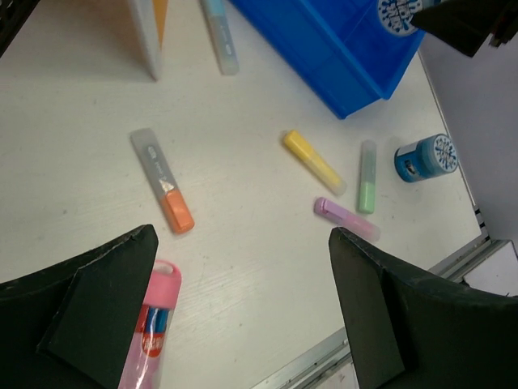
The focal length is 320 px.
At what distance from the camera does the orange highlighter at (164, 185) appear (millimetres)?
336 millimetres
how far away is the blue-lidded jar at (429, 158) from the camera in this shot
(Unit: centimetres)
48.0 centimetres
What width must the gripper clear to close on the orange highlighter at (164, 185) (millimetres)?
24 millimetres
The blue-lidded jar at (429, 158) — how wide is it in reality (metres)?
0.060 metres
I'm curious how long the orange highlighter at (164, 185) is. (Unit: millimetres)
120 millimetres
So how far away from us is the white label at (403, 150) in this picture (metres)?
0.524 metres
